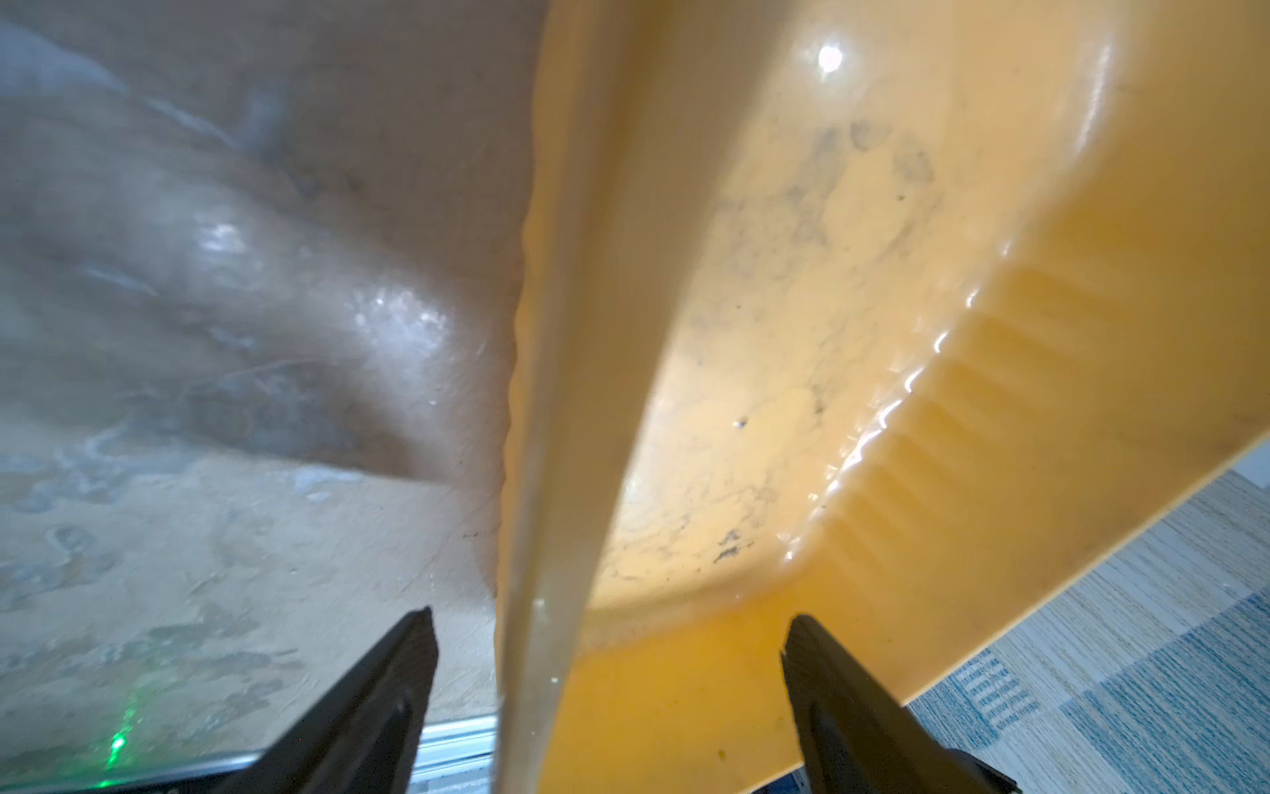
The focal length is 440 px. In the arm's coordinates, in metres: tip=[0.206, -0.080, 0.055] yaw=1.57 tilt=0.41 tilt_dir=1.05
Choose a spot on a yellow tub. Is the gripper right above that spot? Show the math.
Yellow tub: at (893, 335)
Spot straight below the gripper: (567, 485)
Offset right in the picture ≈ 0.103 m
Offset up in the picture ≈ 0.027 m
Picture right, in the arm's axes = (cos(yaw), sin(yaw)) = (cos(1.57), sin(1.57)) = (0.001, 1.000)
Picture up, in the arm's axes = (-sin(yaw), cos(yaw)) = (-1.000, 0.001)
Move = offset right * picture right + offset up * picture up = 0.103 * (0.001, 1.000) + 0.027 * (-1.000, 0.001) = (-0.027, 0.103) m
Goal = tip + move = (0.206, -0.080) + (-0.027, 0.103) = (0.179, 0.023) m
Distance to move = sqrt((-0.027)^2 + 0.103^2) = 0.106 m
Lined up (within 0.02 m)? 0.106 >= 0.02, so no
